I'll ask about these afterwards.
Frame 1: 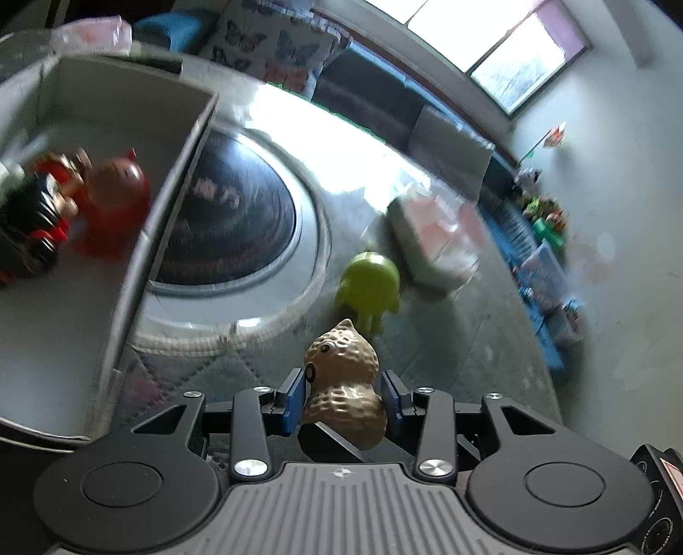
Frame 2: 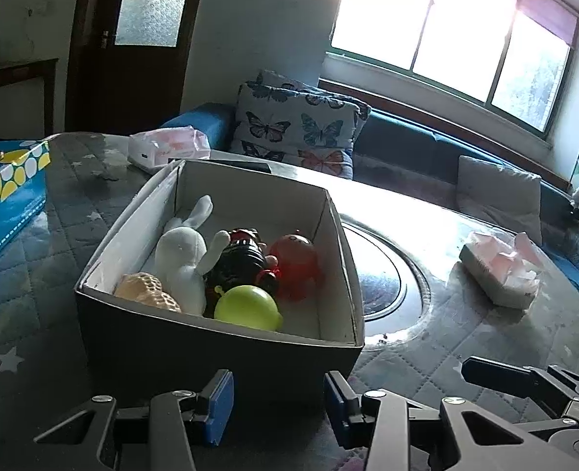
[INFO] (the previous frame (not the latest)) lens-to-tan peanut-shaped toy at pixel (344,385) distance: 5.6 inches.
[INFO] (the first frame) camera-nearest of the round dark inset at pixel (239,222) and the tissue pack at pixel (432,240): The round dark inset.
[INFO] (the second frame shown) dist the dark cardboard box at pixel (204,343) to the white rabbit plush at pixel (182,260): 4.3 inches.
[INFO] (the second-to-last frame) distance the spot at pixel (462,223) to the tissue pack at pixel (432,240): 3.6 inches.
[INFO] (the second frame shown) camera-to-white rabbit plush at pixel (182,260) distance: 11.8 inches.
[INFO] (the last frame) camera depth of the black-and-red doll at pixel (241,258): 12.1 inches.
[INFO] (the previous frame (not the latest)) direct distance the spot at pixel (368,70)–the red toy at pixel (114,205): 73.0 inches.
